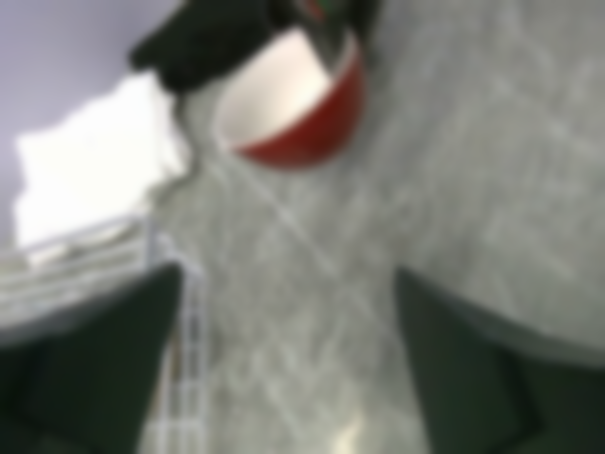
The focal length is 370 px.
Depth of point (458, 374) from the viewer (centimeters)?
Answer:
8.7
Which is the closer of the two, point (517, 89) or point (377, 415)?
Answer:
point (377, 415)
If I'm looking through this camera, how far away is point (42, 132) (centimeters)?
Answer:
50.8
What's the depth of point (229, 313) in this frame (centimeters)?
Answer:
35.0
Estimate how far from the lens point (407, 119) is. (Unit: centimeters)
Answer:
36.2
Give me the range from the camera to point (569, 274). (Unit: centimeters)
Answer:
26.3
